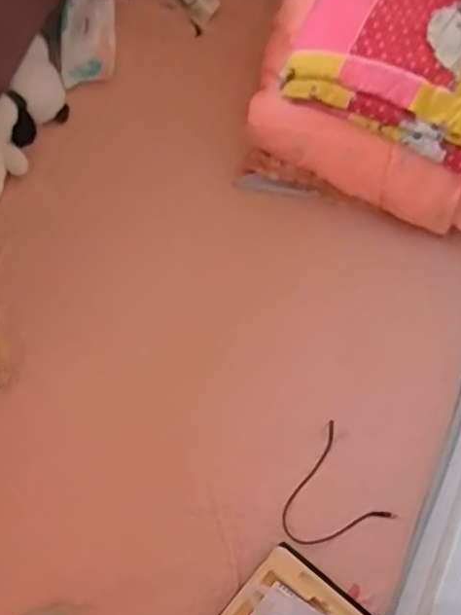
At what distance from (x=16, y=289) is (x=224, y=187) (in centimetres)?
55.3

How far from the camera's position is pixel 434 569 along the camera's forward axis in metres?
1.208

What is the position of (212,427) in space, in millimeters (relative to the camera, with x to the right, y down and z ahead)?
(-39, 273, 1425)

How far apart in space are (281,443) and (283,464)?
0.176ft

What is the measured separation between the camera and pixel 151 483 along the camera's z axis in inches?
52.59

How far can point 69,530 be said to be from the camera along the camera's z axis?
1247mm

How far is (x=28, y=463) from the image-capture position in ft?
4.281

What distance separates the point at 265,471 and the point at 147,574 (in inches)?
13.35

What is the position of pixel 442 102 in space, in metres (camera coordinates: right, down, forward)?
(0.370, -0.348, 1.396)

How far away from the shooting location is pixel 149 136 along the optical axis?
1676 millimetres

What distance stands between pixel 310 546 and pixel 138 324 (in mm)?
648

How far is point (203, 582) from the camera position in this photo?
3.907 ft

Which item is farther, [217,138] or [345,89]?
[217,138]

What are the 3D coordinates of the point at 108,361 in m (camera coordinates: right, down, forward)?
(-0.287, 0.128, 1.482)

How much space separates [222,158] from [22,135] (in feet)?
1.561

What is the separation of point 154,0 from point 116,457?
47.22 inches

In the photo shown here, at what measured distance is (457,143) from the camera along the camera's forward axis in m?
1.412

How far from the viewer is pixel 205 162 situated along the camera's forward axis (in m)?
1.662

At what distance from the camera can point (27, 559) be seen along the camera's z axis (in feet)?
3.935
